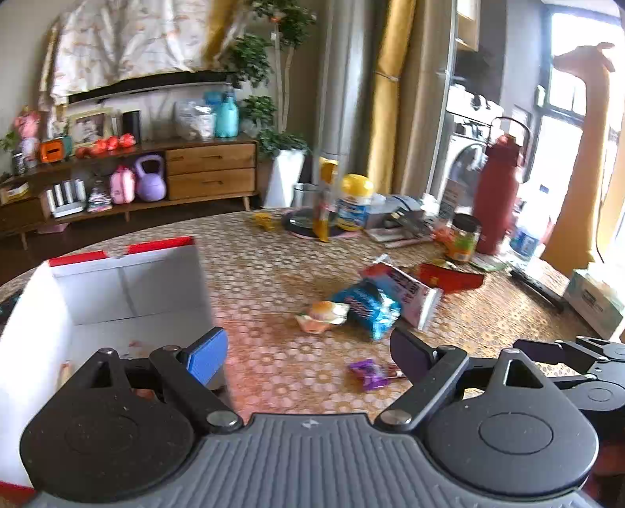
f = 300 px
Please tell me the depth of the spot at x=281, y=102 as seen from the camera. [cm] Roughly 157.9 centimetres
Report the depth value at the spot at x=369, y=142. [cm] Roughly 155.6 centimetres
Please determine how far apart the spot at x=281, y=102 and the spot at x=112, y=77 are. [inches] Roughly 40.9 inches
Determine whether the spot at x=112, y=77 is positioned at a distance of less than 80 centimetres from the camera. No
